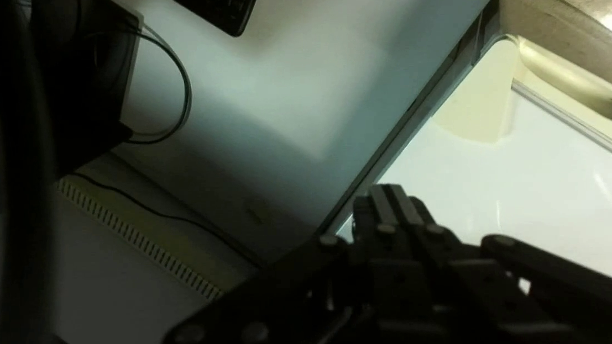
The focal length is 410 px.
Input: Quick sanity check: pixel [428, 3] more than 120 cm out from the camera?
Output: nope
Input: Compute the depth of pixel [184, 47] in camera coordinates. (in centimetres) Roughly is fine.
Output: 74
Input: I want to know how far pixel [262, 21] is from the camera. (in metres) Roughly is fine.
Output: 0.66
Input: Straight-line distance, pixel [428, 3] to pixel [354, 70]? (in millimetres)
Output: 144
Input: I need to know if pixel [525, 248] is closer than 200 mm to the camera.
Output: yep
